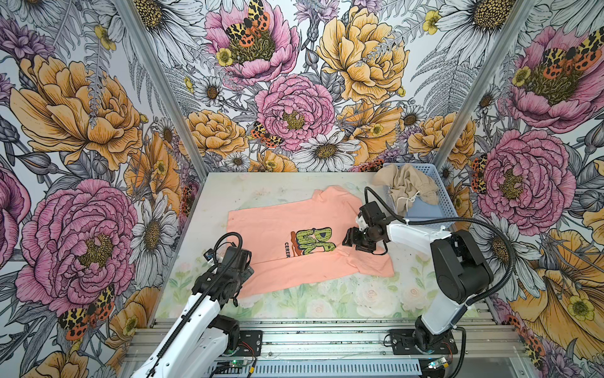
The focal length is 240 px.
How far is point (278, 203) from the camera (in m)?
1.106
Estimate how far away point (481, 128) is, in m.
0.931
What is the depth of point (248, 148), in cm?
115.8
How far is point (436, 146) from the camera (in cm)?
115.7
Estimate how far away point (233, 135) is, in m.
1.102
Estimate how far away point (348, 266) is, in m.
0.906
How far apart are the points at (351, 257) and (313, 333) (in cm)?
30.2
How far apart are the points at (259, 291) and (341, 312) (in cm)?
29.9
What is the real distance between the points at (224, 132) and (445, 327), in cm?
107.6
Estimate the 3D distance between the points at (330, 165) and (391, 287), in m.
0.645
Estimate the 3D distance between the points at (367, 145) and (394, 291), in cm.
65.3
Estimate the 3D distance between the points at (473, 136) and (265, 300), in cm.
103.3
